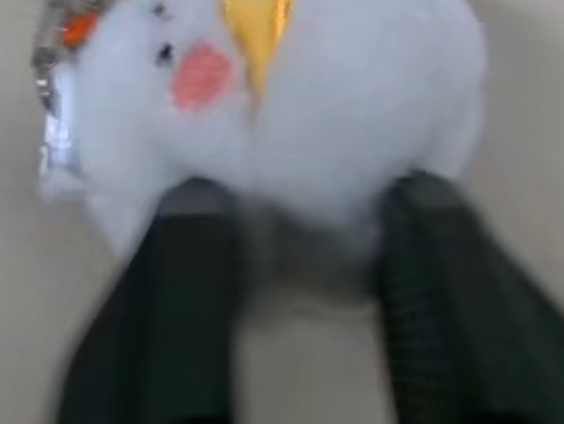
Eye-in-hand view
Work out how far the surface at <425, 178> is from the camera's viewpoint. Answer in centimetres. 8.9 centimeters
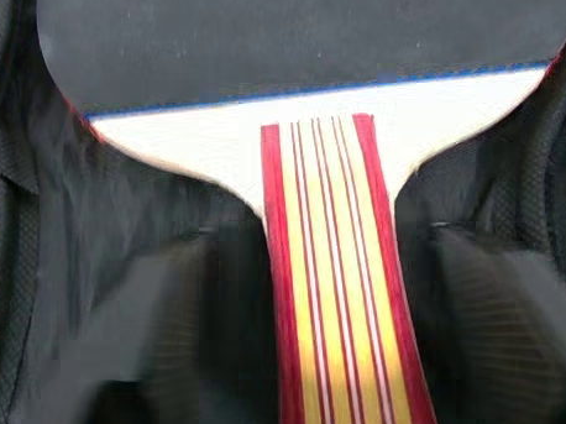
Work out how far the table tennis paddle @ <308, 4> is from the camera's viewpoint. Answer in centimetres. 12.8 centimeters
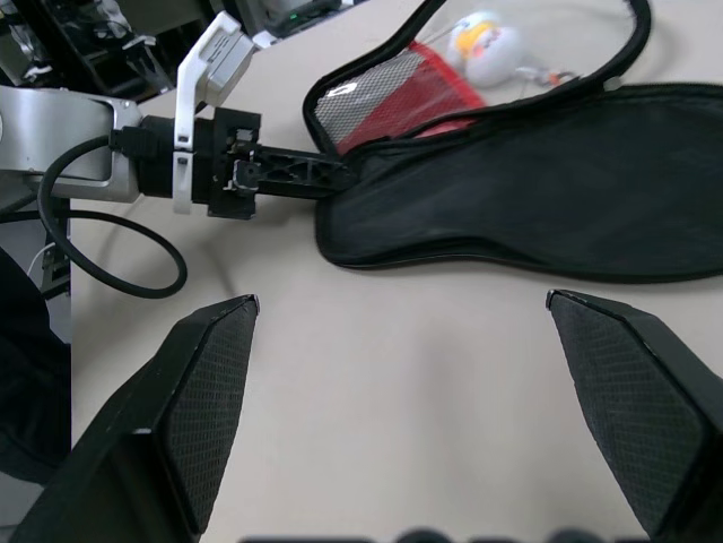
Work out how far the surface at <75, 106> is from the camera's viewpoint. Answer in centimetres. 24.3 centimeters
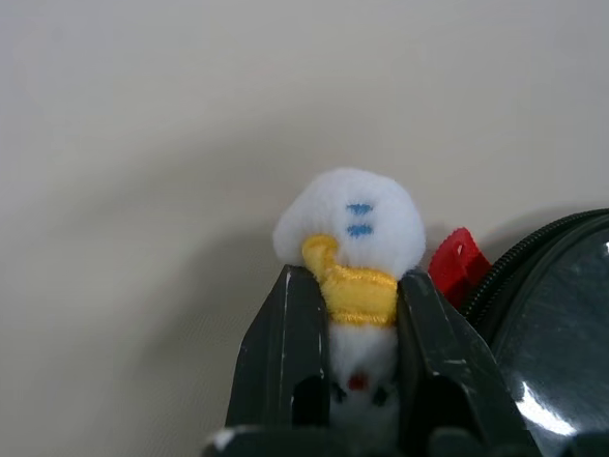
Work out how far the white plush zip charm @ <351, 226> is from the camera's viewpoint. Answer in centimetres. 8.0 centimeters
